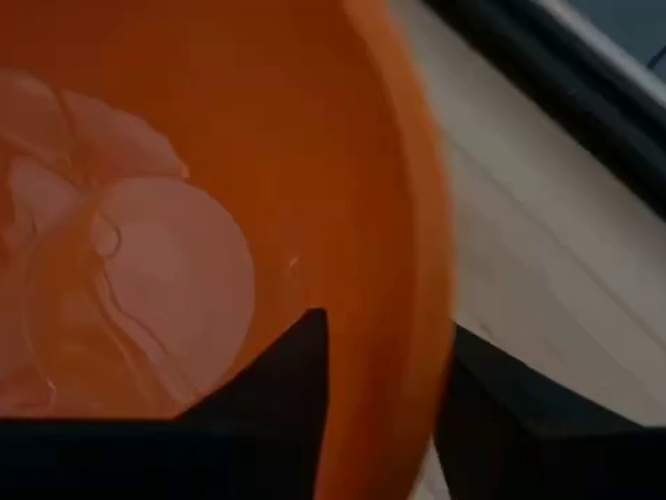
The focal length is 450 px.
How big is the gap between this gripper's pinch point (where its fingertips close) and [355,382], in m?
0.014

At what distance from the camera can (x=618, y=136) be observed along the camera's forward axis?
0.178m

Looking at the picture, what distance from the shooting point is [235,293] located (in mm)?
159

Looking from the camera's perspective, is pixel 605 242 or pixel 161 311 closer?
pixel 161 311

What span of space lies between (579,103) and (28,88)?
0.695 feet

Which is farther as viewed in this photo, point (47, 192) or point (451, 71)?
point (451, 71)

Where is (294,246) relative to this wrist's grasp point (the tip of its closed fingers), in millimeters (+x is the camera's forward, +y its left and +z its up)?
(38, 21, 20)

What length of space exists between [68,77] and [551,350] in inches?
8.10

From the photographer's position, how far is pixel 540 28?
0.624 ft

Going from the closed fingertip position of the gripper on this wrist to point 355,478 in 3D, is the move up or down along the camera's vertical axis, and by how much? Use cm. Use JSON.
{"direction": "down", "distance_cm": 2.5}

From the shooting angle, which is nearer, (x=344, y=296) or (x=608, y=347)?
(x=344, y=296)

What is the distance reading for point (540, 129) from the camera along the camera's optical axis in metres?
0.191

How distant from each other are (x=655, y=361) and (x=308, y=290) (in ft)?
0.437

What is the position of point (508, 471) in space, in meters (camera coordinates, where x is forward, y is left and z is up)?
(0.062, -0.024, -0.030)

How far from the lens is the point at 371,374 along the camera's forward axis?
0.318 feet

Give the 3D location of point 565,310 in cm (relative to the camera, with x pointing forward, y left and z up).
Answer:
(17.5, -9.0, -2.3)

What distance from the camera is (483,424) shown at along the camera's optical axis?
0.227ft

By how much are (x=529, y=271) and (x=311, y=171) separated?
3.94 inches

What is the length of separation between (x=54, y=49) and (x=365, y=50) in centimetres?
12.2

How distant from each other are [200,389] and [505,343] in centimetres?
11.4

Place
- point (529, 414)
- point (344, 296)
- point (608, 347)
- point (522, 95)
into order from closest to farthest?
point (529, 414) < point (344, 296) < point (608, 347) < point (522, 95)

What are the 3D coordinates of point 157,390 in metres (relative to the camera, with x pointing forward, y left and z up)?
(0.150, 0.059, -0.047)

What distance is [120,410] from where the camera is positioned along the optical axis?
0.147 meters

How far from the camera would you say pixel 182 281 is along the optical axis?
0.159m

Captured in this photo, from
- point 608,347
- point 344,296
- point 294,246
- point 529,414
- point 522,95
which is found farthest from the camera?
point 522,95

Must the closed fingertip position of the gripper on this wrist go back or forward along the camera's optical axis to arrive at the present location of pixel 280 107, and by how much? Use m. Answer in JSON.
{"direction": "forward", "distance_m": 0.027}

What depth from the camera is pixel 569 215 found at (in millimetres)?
182
